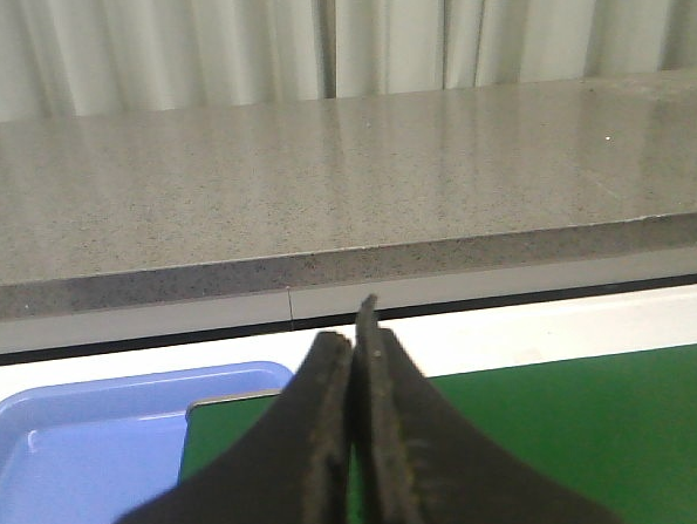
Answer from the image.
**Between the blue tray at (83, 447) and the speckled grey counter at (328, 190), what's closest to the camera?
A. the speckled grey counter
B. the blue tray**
B. the blue tray

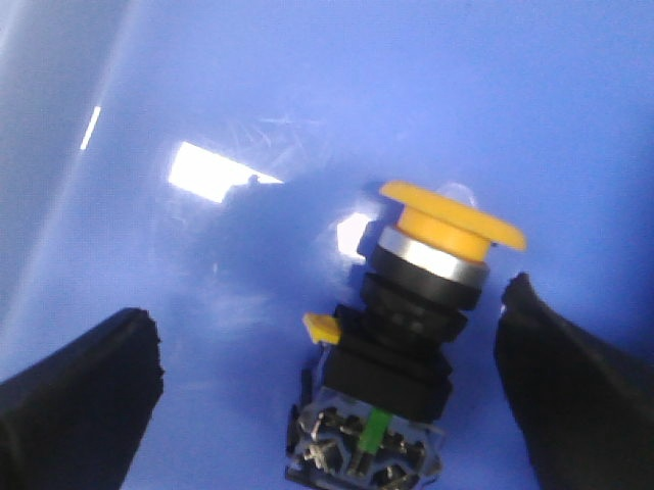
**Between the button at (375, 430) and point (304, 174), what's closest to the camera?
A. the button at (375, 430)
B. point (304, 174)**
A. the button at (375, 430)

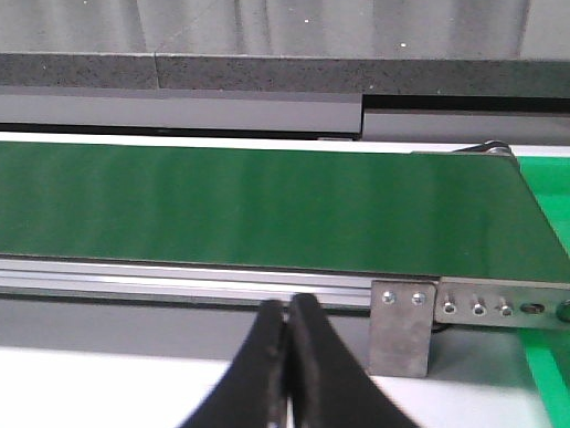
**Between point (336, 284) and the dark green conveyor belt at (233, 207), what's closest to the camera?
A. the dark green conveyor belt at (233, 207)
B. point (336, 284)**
B. point (336, 284)

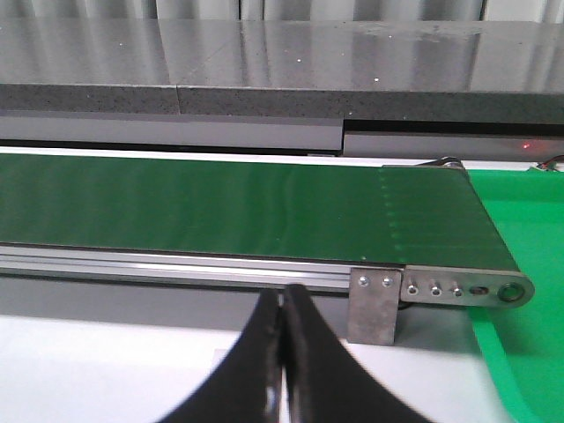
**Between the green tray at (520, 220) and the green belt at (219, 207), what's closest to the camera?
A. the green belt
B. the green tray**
A. the green belt

